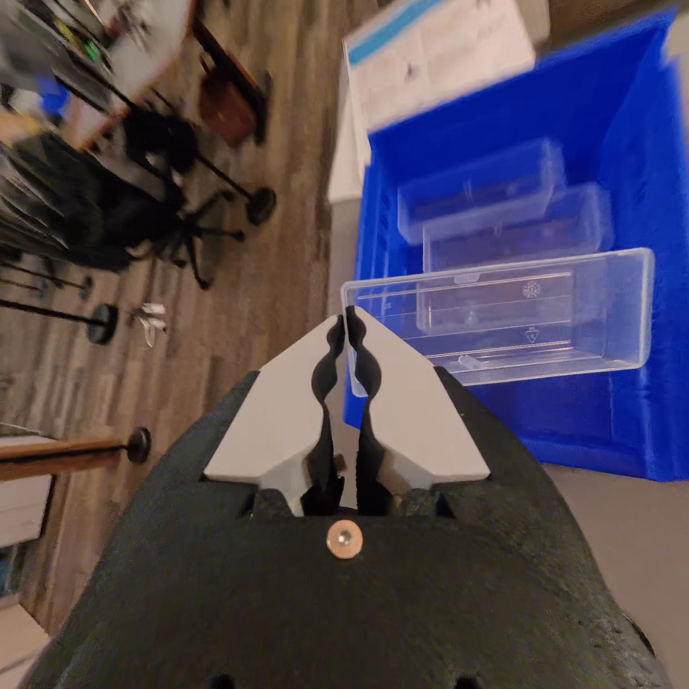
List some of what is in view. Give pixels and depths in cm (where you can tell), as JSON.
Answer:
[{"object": "clear plastic drawer", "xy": [522, 317]}, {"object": "blue bin", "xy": [558, 111], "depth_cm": 24.3}]

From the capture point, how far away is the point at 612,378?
0.240 m

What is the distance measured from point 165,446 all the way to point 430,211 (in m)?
2.184

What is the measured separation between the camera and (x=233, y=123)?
197.5 cm

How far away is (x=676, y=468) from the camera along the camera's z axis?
16.7 cm

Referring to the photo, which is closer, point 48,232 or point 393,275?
point 393,275

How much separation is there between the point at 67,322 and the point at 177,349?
2.119m

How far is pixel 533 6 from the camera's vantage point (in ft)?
1.087

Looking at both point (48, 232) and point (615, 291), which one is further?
point (48, 232)

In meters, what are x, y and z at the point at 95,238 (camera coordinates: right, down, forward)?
(-1.189, -0.506, 1.379)

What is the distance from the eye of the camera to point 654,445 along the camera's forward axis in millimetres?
184

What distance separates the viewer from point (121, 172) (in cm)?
159.7

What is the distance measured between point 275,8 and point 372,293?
130.15 inches

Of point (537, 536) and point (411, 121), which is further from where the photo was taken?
point (411, 121)

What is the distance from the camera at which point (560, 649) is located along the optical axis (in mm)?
39

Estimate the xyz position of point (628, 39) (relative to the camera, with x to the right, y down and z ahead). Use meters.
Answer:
(0.191, -0.206, 0.195)

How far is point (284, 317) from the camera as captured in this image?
1.596 metres

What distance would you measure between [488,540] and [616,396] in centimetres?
26.7
